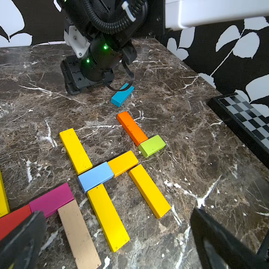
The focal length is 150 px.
Operator: What's the approach-axis offset to the orange bar at (131,128) from the fingertips? No need to be exact.
Robot: About 259 millimeters.
Operator: What's the approach-axis offset to the green bar at (151,145) from the fingertips? No need to be exact.
Robot: About 227 millimeters.
Operator: To get my fingers lined up with the orange bar at (131,128), which way and how far do I move sideways? No need to be exact.
Robot: Approximately 37 millimeters to the right.
Operator: Is the green bar at (151,145) to the gripper's left or to its right?
Robot: right
